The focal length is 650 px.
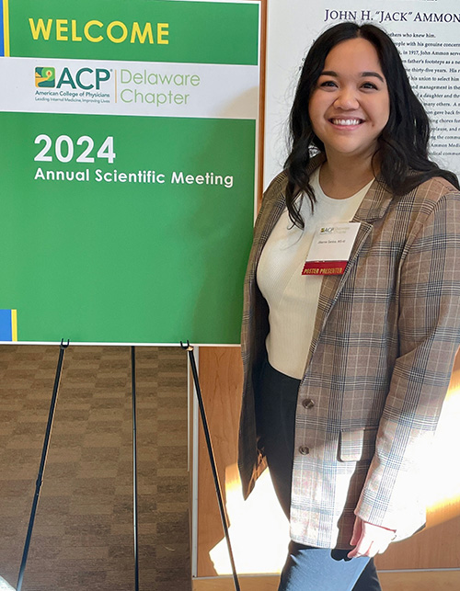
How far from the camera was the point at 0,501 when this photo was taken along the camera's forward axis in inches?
122

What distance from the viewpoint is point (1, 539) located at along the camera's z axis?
2.78 metres

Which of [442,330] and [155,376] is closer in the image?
[442,330]

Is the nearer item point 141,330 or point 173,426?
point 141,330

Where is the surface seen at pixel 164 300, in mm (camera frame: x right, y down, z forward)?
(-175, 12, 1744)

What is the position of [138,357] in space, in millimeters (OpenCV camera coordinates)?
(-770, 519, 5504)

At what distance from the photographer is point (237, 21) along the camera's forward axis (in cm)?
162

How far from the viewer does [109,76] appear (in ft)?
5.33

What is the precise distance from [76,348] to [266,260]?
176 inches

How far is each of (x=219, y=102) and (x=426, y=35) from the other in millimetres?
594

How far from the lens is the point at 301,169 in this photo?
1469 millimetres

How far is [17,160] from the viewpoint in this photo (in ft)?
5.46

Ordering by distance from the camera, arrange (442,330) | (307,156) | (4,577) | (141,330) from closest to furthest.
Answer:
1. (442,330)
2. (307,156)
3. (141,330)
4. (4,577)

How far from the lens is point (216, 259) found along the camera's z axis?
172 centimetres

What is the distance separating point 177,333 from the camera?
1765 millimetres

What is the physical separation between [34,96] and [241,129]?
0.52 meters

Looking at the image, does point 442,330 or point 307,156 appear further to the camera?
point 307,156

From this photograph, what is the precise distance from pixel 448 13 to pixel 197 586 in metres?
2.01

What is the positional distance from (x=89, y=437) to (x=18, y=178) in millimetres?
2465

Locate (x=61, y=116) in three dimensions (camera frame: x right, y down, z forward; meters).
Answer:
(-0.42, -0.45, 1.64)

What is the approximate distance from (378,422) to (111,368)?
4.04 metres

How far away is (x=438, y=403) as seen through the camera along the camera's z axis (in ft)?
4.07

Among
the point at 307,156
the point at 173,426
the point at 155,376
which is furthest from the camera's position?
the point at 155,376
